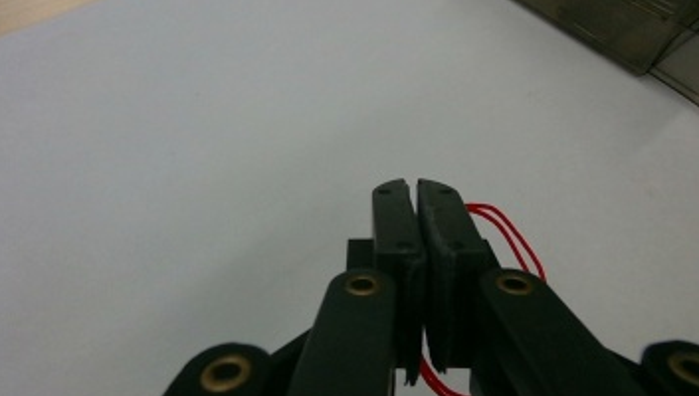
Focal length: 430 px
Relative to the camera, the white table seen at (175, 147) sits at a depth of 9 inches.
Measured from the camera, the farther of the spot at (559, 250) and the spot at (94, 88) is the spot at (94, 88).
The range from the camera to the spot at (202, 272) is 7 inches.
